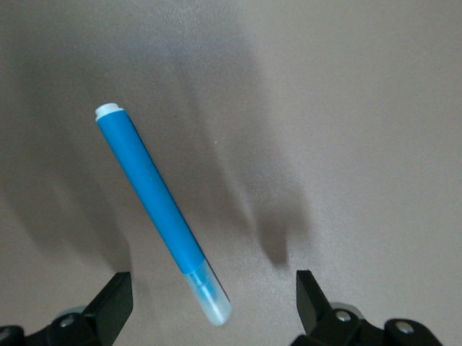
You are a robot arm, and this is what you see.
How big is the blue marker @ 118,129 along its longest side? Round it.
5 inches
